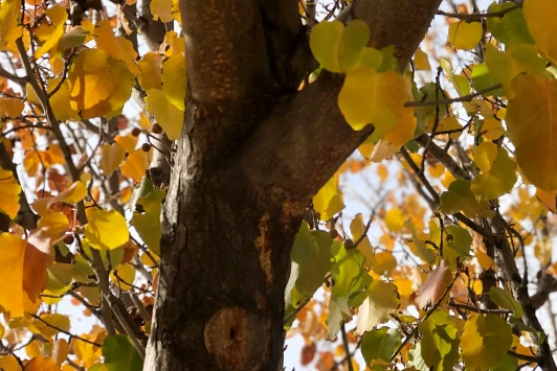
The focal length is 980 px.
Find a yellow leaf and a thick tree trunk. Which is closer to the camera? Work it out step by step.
Yellow leaf: pixel (552, 128), depth ~ 69.7 cm
Thick tree trunk: pixel (219, 281), depth ~ 77.7 cm
Depths: 69.7 < 77.7
Closer: yellow leaf
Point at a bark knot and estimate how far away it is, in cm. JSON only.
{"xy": [236, 343], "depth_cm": 77.0}
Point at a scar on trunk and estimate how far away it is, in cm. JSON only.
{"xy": [265, 248], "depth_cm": 80.0}
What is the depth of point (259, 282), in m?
0.79
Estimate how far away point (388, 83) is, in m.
0.69
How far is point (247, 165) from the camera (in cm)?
79.6
